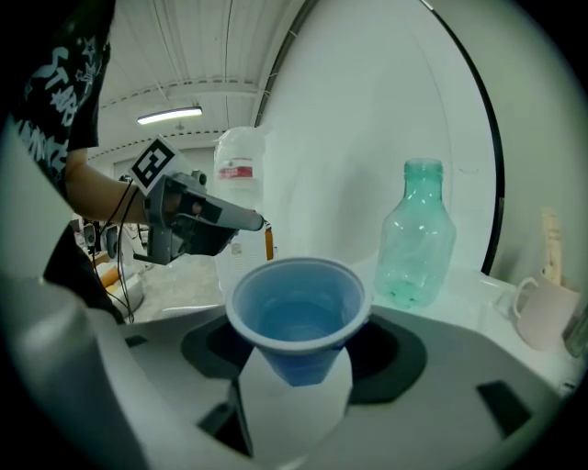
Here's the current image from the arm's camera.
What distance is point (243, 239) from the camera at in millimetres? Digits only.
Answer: 692
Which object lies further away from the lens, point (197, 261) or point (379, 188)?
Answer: point (197, 261)
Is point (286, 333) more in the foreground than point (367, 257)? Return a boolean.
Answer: true
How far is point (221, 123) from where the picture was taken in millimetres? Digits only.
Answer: 2539
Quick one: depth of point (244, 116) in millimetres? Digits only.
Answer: 2384
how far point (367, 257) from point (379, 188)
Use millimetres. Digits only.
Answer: 224
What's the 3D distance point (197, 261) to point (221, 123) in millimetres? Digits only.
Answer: 3140
